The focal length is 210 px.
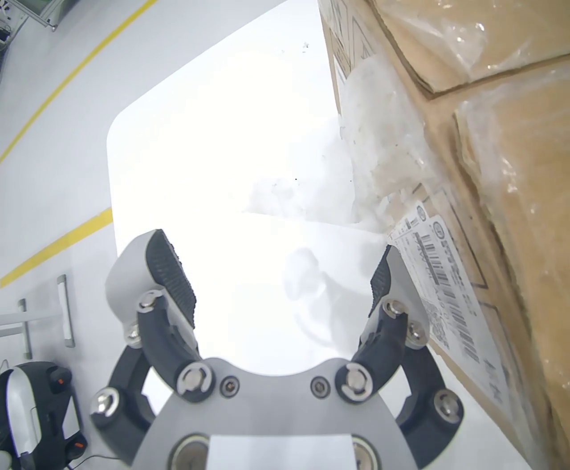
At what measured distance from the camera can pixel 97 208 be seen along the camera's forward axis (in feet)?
4.207

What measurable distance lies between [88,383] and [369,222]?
1.830m

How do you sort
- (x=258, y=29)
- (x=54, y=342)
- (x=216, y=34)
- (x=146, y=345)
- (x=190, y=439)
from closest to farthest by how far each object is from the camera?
(x=190, y=439) < (x=146, y=345) < (x=258, y=29) < (x=216, y=34) < (x=54, y=342)

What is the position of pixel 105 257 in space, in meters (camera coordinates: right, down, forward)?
(-1.026, 0.124, 1.223)

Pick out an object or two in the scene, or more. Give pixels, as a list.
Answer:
- cardboard box (512, 177)

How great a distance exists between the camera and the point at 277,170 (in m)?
0.251

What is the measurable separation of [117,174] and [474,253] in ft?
1.488

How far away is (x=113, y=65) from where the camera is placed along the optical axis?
4.512ft

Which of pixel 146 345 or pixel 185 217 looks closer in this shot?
pixel 146 345

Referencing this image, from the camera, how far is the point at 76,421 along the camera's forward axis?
3.829 feet

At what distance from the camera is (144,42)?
4.227 ft

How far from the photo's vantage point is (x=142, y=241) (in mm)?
94

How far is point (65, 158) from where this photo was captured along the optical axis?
4.788 ft

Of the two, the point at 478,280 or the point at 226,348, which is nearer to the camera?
the point at 478,280

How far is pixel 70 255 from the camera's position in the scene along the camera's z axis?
134.0cm

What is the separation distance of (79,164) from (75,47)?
1204 millimetres

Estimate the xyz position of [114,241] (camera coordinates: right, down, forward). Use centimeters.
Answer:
(-95.8, 2.3, 121.0)

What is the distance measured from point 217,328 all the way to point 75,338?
65.24 inches
